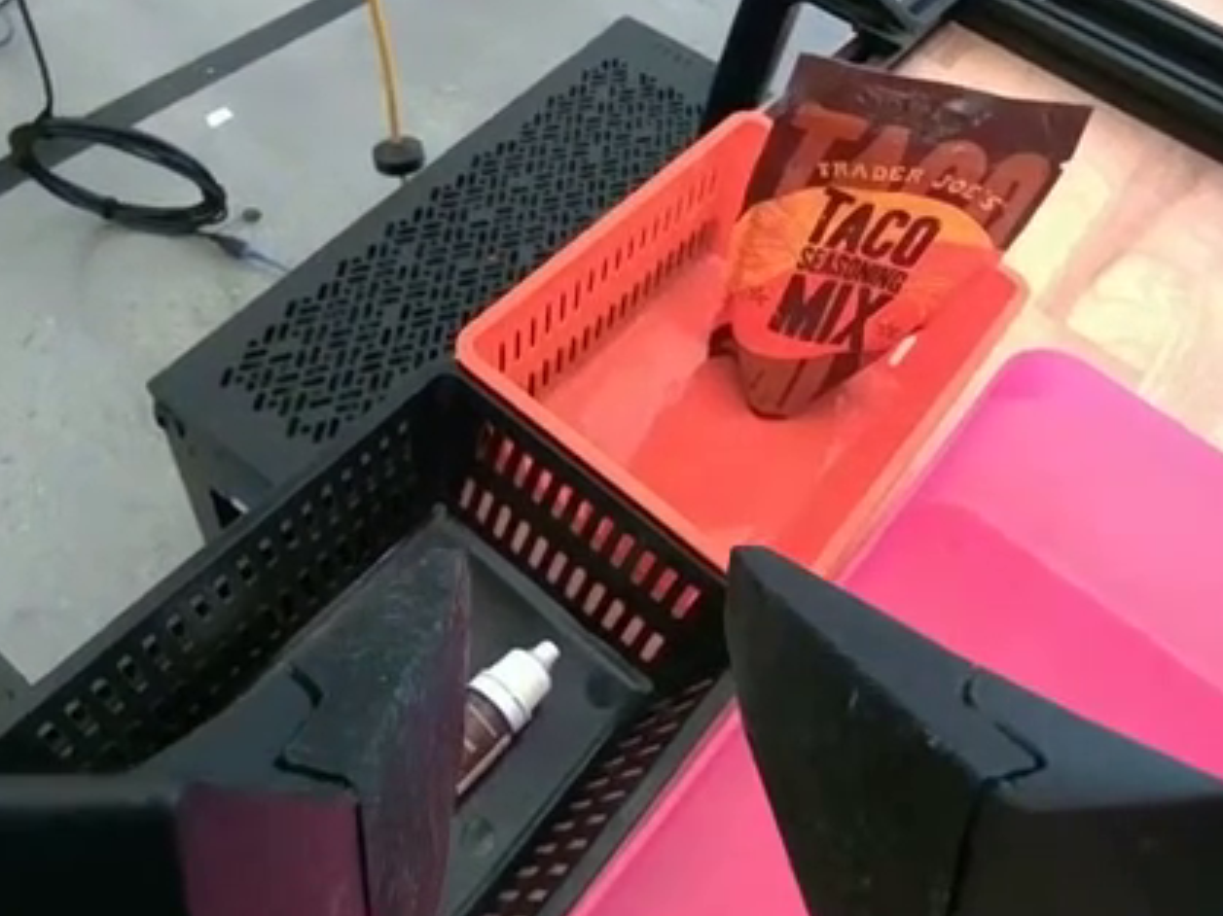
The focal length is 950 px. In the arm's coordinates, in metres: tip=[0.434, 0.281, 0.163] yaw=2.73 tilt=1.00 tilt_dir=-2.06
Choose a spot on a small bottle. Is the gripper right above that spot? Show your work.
Small bottle: at (512, 684)
Going straight down, the gripper lands at: (473, 872)
Offset right in the image ≈ 0.009 m
Offset up in the image ≈ 0.043 m
Image right, in the arm's axes = (cos(yaw), sin(yaw)) = (cos(2.73), sin(2.73)) = (-0.916, 0.400)
Image up, in the arm's axes = (-sin(yaw), cos(yaw)) = (-0.400, -0.916)
Move = offset right * image right + offset up * image up = 0.009 * (-0.916, 0.400) + 0.043 * (-0.400, -0.916) = (-0.025, -0.036) m
Goal = tip + move = (0.434, 0.281) + (-0.025, -0.036) = (0.409, 0.245) m
Distance to move = sqrt((-0.025)^2 + (-0.036)^2) = 0.044 m
Lined up (within 0.02 m)? 0.044 >= 0.02, so no
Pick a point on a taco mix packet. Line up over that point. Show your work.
Taco mix packet: at (909, 167)
Going straight down, the gripper lands at: (473, 872)
Offset right in the image ≈ 0.102 m
Offset up in the image ≈ 0.151 m
Image right, in the arm's axes = (cos(yaw), sin(yaw)) = (cos(2.73), sin(2.73)) = (-0.916, 0.400)
Image up, in the arm's axes = (-sin(yaw), cos(yaw)) = (-0.400, -0.916)
Move = offset right * image right + offset up * image up = 0.102 * (-0.916, 0.400) + 0.151 * (-0.400, -0.916) = (-0.154, -0.098) m
Goal = tip + move = (0.434, 0.281) + (-0.154, -0.098) = (0.280, 0.183) m
Distance to move = sqrt((-0.154)^2 + (-0.098)^2) = 0.183 m
Lined up to begin with (within 0.02 m)? 0.183 >= 0.02, so no
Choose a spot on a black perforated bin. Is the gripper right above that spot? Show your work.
Black perforated bin: at (448, 476)
Going straight down, the gripper lands at: (473, 872)
Offset right in the image ≈ -0.012 m
Offset up in the image ≈ 0.102 m
Image right, in the arm's axes = (cos(yaw), sin(yaw)) = (cos(2.73), sin(2.73)) = (-0.916, 0.400)
Image up, in the arm's axes = (-sin(yaw), cos(yaw)) = (-0.400, -0.916)
Move = offset right * image right + offset up * image up = -0.012 * (-0.916, 0.400) + 0.102 * (-0.400, -0.916) = (-0.030, -0.098) m
Goal = tip + move = (0.434, 0.281) + (-0.030, -0.098) = (0.404, 0.183) m
Distance to move = sqrt((-0.030)^2 + (-0.098)^2) = 0.102 m
Lined up (within 0.02 m)? 0.102 >= 0.02, so no
